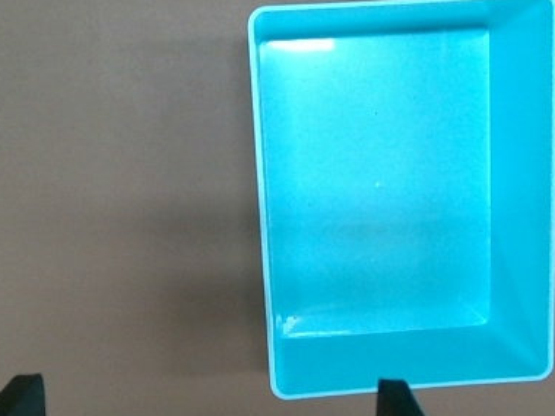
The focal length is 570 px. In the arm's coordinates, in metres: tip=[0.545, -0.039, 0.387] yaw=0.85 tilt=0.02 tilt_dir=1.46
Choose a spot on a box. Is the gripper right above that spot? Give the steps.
Box: at (520, 187)
Spot straight below the gripper: (232, 206)
Error right in the image ≈ 0.261 m
Error up in the image ≈ 0.021 m
Image right, in the arm's axes = (cos(yaw), sin(yaw)) = (cos(0.85), sin(0.85)) = (0.660, 0.751)
Image up, in the arm's axes = (-sin(yaw), cos(yaw)) = (-0.751, 0.660)
Move = error right × image right + error up × image up = 0.261 × (0.660, 0.751) + 0.021 × (-0.751, 0.660) = (0.156, 0.210) m
Target = tip + move = (0.545, -0.039) + (0.156, 0.210) = (0.701, 0.171) m
Length of the move = √(0.156² + 0.210²) = 0.262 m
Lined up (within 0.02 m)? 0.262 ≥ 0.02, so no
